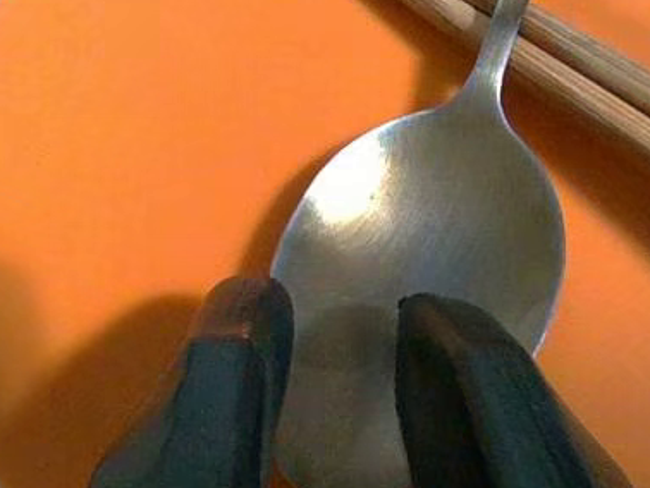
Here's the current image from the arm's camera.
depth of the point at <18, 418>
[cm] About 10.9 cm
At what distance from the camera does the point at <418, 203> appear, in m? About 0.121 m
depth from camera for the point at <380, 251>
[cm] About 11.9 cm
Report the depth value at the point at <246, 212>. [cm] About 12.3 cm
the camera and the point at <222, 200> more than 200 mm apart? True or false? False
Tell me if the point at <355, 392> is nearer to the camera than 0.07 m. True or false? False
